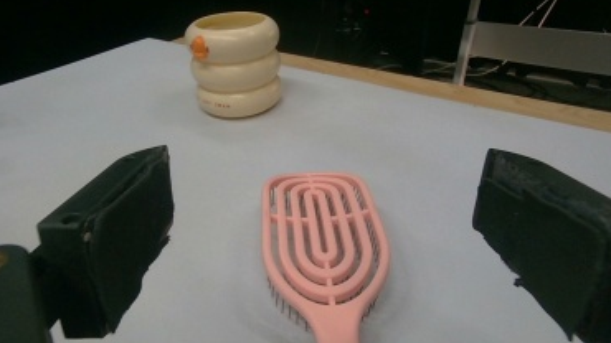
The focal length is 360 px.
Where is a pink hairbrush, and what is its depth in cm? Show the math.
Pixel: (324, 239)
Edges: (263, 258), (388, 258)
Apparent size = 388 - 263 = 125 px
Physical size ~ 6.9 cm
Distance from the camera = focal length * physical size / apparent size = 360 * 6.9 / 125 = 19.9 cm
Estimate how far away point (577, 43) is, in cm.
133.1
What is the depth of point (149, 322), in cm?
20.6
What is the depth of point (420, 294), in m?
0.21
